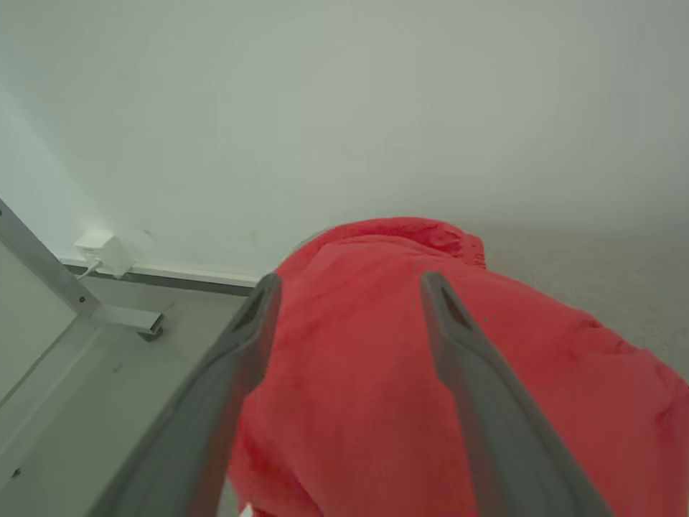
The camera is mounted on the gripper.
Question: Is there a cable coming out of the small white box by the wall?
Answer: Yes, a white cable comes out of the box.

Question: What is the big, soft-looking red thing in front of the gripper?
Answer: A piece of red fabric

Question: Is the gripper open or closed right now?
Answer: The gripper is open, with a gap between its two fingers.

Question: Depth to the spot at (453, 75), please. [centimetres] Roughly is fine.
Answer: ~39 centimetres

